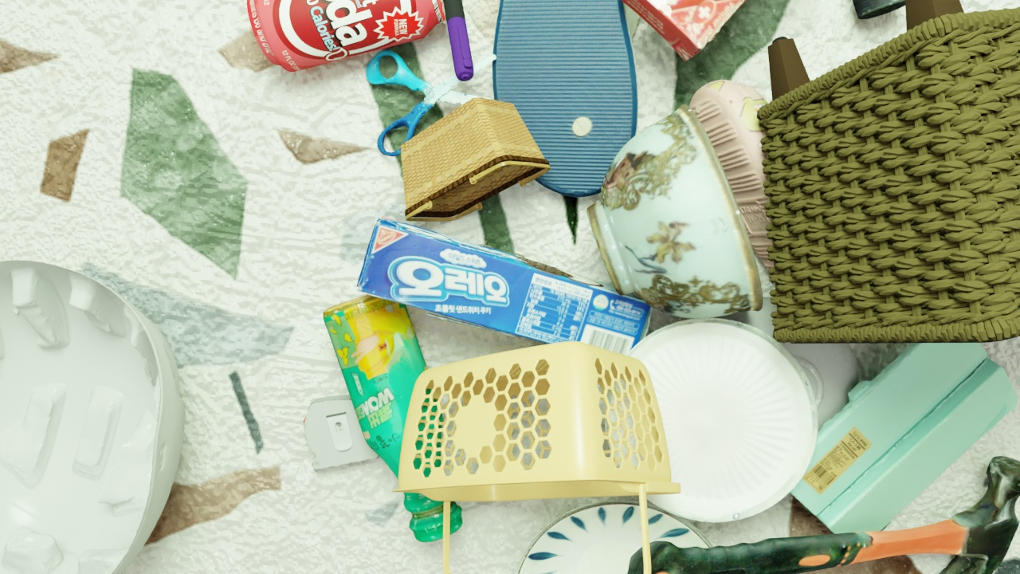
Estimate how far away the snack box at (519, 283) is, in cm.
57.7
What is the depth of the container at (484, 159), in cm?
57.4
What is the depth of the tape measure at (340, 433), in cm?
63.9
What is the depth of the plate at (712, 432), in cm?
56.0
